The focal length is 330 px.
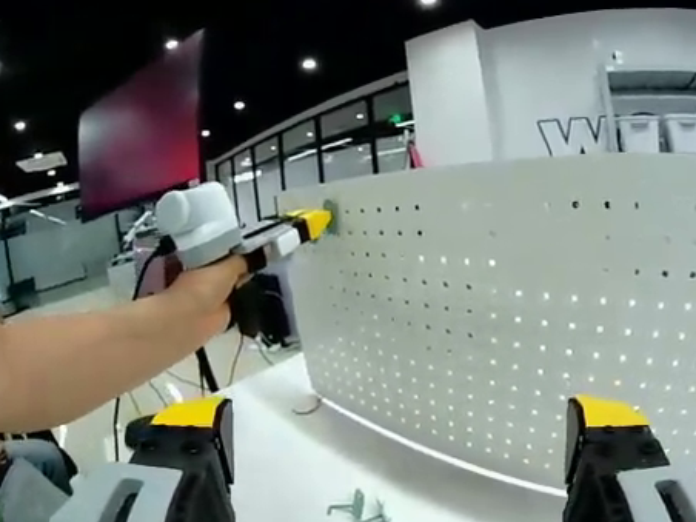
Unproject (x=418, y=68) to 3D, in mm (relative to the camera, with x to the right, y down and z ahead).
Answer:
(578, -1750, 2528)

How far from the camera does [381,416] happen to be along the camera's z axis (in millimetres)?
442

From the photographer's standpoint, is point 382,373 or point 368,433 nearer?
point 382,373

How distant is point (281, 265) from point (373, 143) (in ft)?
7.410

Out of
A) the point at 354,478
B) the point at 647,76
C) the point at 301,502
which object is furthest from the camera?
the point at 647,76

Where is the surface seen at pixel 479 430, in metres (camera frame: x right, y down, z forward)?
(0.144, 0.198, 0.316)

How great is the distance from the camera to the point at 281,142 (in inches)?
199.78

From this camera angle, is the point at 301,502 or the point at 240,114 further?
the point at 240,114

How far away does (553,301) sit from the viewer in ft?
0.756

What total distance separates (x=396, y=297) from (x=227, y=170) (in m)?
6.479

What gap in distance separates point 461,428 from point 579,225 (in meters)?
0.271

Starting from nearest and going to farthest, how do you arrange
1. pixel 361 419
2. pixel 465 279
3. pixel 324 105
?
pixel 465 279, pixel 361 419, pixel 324 105

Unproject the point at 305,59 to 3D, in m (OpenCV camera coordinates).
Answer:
(-0.573, -2.303, 3.219)

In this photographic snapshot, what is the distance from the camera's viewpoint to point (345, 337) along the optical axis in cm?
45.3

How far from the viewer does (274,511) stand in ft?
1.027

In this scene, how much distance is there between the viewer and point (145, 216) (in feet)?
14.804

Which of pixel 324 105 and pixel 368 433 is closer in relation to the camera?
pixel 368 433

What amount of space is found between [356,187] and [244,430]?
1.441ft

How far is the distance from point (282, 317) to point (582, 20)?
3628mm

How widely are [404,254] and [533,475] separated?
30.6 cm

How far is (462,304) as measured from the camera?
11.80 inches

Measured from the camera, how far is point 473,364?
305mm

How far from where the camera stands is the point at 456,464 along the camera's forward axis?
0.353 meters
